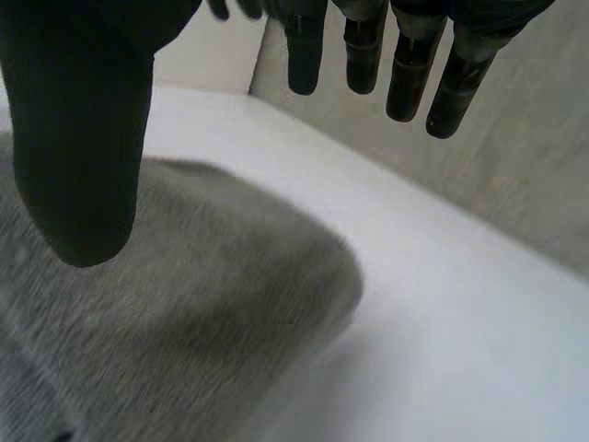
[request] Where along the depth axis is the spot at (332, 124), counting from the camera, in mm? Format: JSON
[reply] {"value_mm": 811}
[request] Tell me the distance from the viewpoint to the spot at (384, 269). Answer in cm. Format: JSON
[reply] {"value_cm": 37.3}
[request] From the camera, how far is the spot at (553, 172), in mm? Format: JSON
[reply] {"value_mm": 555}
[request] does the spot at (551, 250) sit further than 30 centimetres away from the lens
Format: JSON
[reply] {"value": true}
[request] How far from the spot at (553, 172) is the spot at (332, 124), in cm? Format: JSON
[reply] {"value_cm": 42.7}
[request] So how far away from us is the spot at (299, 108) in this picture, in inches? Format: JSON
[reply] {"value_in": 34.1}
